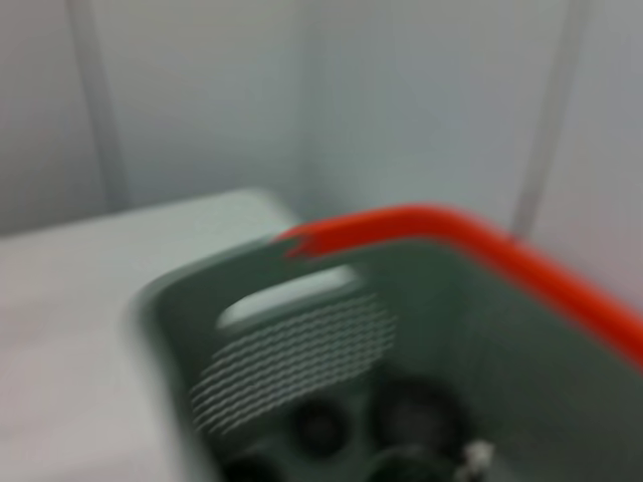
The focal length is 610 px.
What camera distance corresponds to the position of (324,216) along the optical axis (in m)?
0.823

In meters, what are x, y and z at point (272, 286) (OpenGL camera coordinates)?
(-0.037, -0.029, -0.409)

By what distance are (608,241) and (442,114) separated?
0.192m

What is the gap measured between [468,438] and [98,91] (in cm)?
59.1

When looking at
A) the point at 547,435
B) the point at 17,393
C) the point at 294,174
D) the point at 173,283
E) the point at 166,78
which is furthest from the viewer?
the point at 294,174

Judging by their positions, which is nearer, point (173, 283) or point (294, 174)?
point (173, 283)

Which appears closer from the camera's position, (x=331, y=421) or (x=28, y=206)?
(x=331, y=421)

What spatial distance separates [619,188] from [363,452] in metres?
0.275

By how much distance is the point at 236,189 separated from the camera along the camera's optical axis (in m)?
0.883

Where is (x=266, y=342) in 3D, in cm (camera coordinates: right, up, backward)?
(-4.4, -7.1, -43.9)

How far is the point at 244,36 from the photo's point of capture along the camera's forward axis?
755 millimetres

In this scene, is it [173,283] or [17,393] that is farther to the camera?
[17,393]

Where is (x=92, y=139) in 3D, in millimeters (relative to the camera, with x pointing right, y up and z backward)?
(-303, 136, -791)

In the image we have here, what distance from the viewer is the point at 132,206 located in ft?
2.850

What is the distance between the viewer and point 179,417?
0.313 m

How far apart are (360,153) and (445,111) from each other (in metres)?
0.171

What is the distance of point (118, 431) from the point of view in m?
0.485

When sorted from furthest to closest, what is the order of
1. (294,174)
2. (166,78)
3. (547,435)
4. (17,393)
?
(294,174) > (166,78) > (17,393) > (547,435)

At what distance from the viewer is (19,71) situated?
2.309 feet

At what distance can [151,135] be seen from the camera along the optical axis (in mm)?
812

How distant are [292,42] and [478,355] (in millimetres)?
484

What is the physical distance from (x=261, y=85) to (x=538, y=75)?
44.7 centimetres

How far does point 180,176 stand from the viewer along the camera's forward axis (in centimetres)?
85.6
